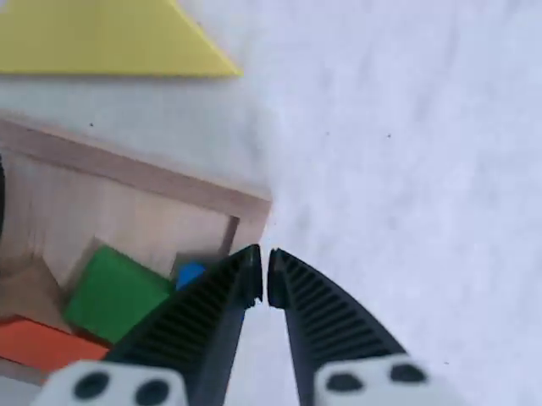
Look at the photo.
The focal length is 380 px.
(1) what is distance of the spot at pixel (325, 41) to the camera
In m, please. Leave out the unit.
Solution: 0.128
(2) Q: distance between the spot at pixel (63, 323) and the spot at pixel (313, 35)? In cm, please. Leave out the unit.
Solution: 15.2
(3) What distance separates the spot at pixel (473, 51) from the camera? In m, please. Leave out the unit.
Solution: 0.128
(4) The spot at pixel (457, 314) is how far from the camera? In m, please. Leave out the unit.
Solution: 0.163
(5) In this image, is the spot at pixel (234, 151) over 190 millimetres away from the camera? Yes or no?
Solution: No.
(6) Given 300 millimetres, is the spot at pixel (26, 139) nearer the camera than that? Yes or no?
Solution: Yes.
